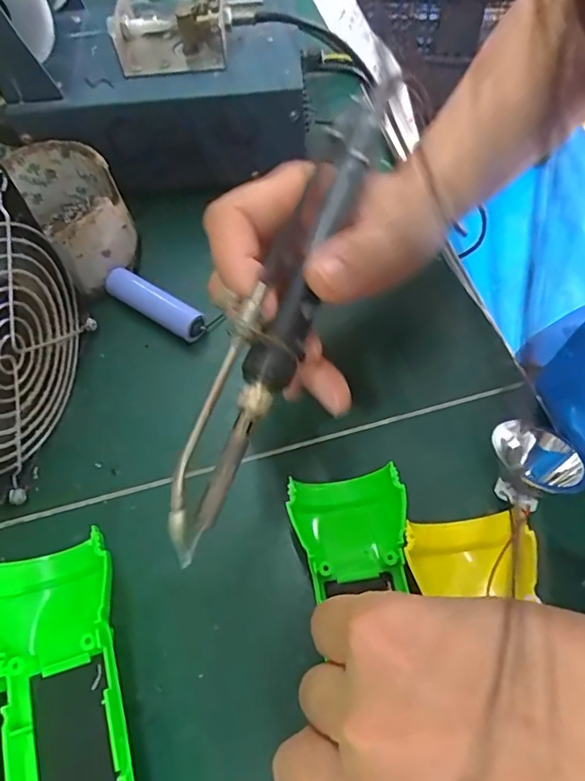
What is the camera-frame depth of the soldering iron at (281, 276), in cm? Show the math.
Edge pixels: (383, 78), (179, 566)
Physical span across the line of sight ≈ 19.7 cm
Span in pixels = √((383 - 179)² + (566 - 78)²) = 529 px
Focal length ≈ 530 px
Distance = focal length × physical span / span in pixels = 530 × 19.7 / 529 = 19.7 cm
